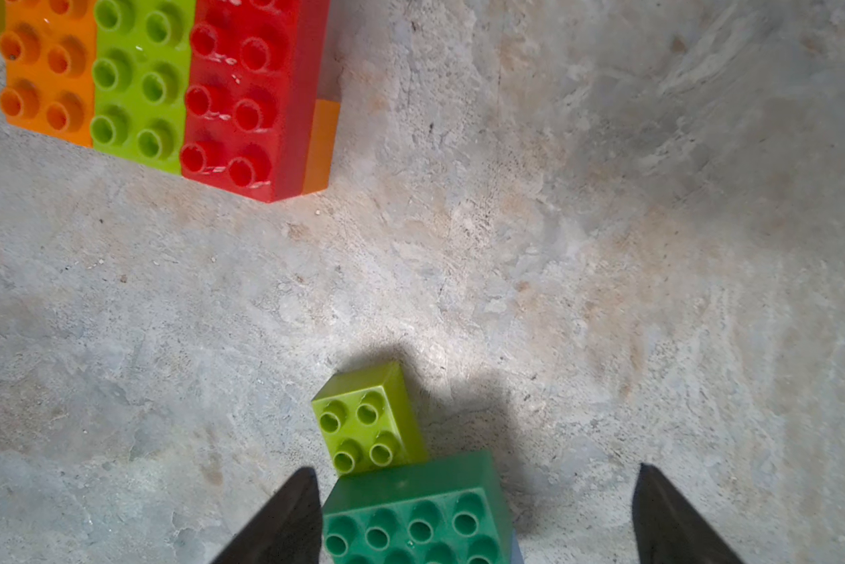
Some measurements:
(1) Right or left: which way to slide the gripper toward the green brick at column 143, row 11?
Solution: Left
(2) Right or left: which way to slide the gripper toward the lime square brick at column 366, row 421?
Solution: Left
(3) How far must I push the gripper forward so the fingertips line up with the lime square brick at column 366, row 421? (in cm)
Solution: 6.0 centimetres
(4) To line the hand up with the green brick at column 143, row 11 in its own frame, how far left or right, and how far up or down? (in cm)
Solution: Left 10.0 centimetres and up 8.2 centimetres
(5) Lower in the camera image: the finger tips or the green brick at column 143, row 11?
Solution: The finger tips
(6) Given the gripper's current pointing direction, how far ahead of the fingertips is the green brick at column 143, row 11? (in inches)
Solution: 3.4 inches
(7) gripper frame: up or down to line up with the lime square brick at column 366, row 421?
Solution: Down
